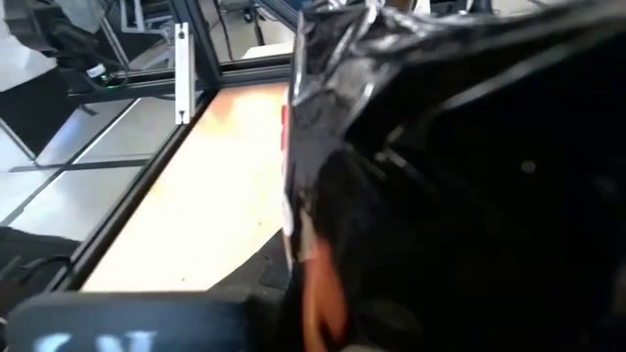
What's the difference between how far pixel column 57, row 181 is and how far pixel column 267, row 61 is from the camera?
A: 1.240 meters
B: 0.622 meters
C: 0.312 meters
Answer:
A
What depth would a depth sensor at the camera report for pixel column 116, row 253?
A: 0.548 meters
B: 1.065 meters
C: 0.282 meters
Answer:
C
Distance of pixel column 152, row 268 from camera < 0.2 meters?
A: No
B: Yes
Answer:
A
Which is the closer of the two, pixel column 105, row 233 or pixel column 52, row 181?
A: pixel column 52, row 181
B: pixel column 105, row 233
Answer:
B
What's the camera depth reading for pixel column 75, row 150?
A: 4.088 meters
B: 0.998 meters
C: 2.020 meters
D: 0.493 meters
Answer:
C
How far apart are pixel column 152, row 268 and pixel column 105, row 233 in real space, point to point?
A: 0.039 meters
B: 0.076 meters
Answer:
B
